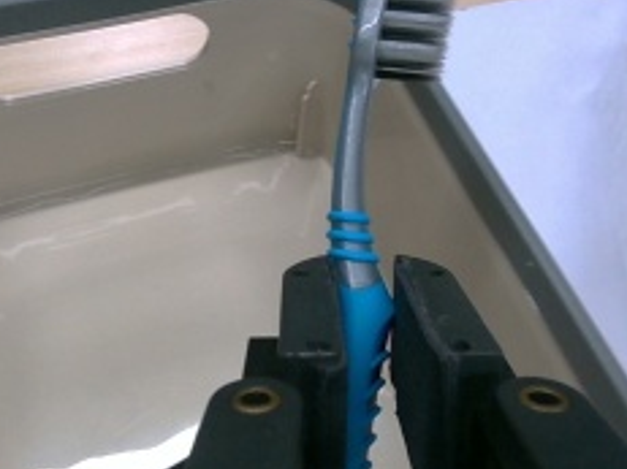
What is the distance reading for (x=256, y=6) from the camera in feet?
0.695

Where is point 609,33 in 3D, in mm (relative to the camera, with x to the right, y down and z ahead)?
(166, -112, 334)

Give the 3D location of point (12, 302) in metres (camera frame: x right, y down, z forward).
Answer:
(-0.115, 0.026, 0.224)

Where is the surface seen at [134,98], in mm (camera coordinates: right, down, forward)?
(-68, -52, 228)

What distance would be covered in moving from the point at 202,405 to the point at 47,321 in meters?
0.068

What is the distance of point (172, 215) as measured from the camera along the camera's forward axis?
24.8 centimetres

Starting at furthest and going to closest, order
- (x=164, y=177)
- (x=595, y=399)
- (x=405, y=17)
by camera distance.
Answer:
(x=164, y=177), (x=595, y=399), (x=405, y=17)

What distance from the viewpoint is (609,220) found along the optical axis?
0.879 feet

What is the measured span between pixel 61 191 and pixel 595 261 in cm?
23.1

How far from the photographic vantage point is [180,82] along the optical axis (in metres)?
0.229

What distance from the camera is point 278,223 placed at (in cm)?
25.0

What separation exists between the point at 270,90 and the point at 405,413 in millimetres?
183

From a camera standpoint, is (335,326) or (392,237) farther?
(392,237)

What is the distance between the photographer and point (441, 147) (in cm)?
18.0

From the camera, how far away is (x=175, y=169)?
25.9cm

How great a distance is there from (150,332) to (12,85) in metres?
0.149

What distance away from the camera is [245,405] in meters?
0.067

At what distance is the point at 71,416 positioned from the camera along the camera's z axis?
20.4 centimetres

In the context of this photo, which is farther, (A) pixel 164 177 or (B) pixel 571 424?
(A) pixel 164 177

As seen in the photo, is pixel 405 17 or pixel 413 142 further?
pixel 413 142

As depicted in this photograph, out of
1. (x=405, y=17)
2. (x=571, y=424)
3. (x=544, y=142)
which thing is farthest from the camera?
(x=544, y=142)

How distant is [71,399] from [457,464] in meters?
0.173
